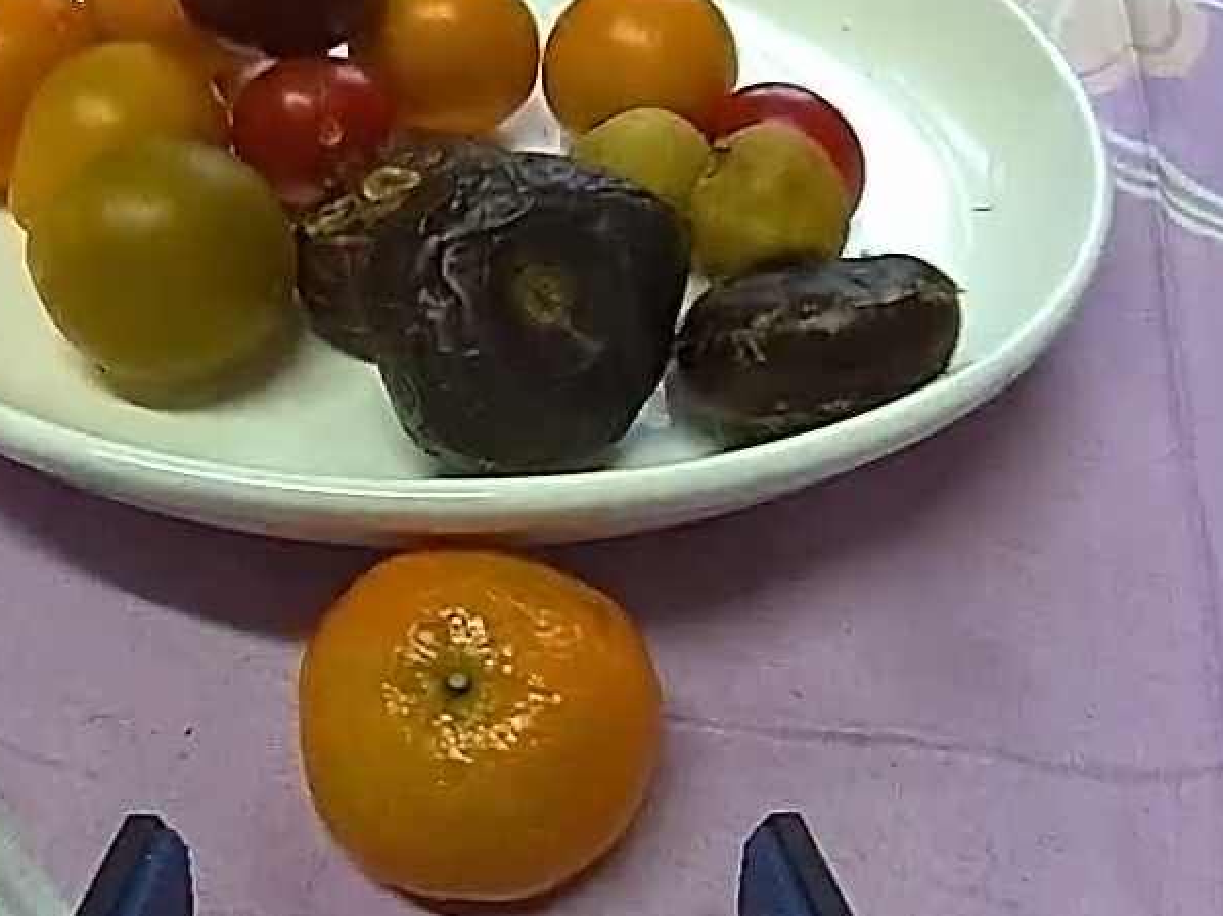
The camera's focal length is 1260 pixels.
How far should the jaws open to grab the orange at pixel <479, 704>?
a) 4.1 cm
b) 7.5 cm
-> a
